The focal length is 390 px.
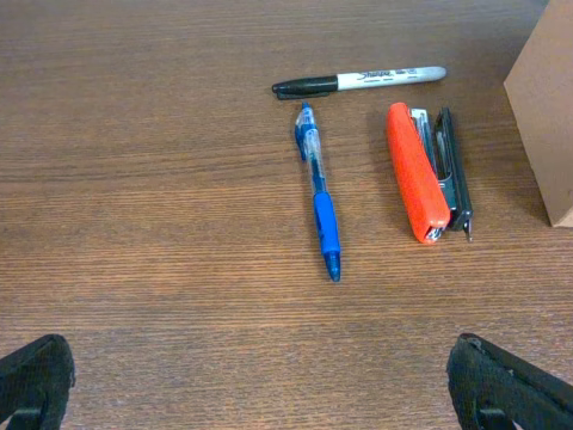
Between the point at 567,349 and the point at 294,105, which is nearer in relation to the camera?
the point at 567,349

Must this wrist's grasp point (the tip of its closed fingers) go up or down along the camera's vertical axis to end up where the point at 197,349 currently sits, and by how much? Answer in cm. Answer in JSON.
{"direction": "down", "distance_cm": 3.6}

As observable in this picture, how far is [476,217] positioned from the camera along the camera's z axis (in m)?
0.242

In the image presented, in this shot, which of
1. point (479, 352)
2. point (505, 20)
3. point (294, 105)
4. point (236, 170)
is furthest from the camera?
point (505, 20)

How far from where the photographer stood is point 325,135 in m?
0.284

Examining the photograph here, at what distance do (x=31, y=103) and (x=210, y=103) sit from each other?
0.154 m

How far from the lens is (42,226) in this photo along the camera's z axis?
0.798 ft

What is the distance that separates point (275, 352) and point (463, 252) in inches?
4.83

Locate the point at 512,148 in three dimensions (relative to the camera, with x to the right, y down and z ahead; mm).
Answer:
(155, -46, 273)

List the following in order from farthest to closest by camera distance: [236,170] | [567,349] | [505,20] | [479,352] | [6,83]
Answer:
[505,20] → [6,83] → [236,170] → [567,349] → [479,352]

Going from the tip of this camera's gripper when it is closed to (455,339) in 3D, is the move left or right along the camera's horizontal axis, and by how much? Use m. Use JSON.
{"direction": "right", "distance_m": 0.092}

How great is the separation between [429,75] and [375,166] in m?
0.100

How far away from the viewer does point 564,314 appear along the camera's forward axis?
0.208 metres

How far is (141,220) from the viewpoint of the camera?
245 mm

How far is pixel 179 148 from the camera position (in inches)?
11.00

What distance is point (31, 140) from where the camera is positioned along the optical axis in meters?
0.288

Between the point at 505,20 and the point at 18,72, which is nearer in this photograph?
the point at 18,72

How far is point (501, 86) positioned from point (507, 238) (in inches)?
5.58

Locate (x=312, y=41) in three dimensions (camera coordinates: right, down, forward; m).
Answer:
(0.023, -0.157, 0.350)

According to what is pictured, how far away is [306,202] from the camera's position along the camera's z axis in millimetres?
251

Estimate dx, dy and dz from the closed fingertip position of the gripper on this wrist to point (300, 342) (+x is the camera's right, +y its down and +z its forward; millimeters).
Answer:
(13, 32, 106)

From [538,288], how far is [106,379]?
234 millimetres

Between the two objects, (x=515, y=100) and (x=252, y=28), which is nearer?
(x=515, y=100)

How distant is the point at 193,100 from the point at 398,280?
20.8 cm

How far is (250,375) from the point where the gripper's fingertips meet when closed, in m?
0.108

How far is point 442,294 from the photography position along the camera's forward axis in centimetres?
21.5

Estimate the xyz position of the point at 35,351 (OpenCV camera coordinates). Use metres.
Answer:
(-0.054, 0.029, 0.079)
